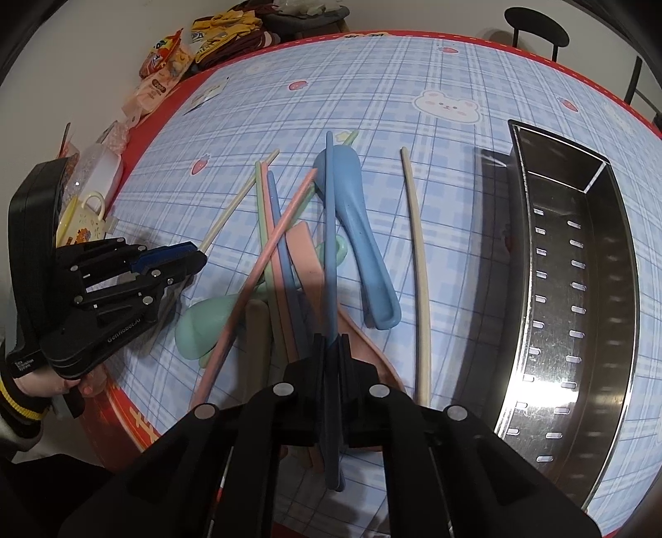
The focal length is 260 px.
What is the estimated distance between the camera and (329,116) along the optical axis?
217 mm

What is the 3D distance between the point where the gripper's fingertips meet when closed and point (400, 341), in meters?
0.04

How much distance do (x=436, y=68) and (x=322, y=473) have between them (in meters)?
0.41

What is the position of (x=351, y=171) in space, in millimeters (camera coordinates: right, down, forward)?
(15, -71, 163)

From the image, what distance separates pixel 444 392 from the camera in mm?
119

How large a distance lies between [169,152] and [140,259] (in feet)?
0.83

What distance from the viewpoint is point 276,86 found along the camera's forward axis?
277mm

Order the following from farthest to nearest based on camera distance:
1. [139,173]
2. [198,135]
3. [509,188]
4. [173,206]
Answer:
[139,173]
[198,135]
[173,206]
[509,188]

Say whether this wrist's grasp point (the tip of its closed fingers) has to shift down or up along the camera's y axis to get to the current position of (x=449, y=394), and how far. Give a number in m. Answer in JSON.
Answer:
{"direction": "down", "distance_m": 0.029}

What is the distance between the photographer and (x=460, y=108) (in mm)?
180

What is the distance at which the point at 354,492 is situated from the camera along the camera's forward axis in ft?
0.36

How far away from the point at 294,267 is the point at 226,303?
0.175 feet

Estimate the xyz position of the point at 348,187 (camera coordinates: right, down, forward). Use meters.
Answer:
(0.012, -0.058, 0.162)

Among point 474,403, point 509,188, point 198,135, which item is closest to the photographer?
point 474,403

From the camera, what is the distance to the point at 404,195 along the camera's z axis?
166 millimetres

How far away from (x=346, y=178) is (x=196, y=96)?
0.47 metres

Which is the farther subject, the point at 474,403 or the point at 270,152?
the point at 270,152

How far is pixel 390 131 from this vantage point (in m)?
0.19

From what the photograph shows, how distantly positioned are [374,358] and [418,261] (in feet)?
0.20

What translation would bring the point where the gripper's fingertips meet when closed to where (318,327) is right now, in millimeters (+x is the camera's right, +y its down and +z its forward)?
(-7, -6, 18)

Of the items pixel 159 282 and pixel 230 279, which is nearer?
pixel 159 282

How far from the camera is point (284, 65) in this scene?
30.4 centimetres

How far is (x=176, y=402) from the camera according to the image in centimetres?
16.3

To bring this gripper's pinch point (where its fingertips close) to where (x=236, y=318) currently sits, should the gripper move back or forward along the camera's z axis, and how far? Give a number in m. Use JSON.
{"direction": "forward", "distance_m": 0.024}

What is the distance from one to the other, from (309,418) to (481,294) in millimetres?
119

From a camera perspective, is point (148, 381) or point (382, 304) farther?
point (148, 381)

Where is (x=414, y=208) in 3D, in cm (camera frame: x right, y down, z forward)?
(5.6, -4.4, 15.7)
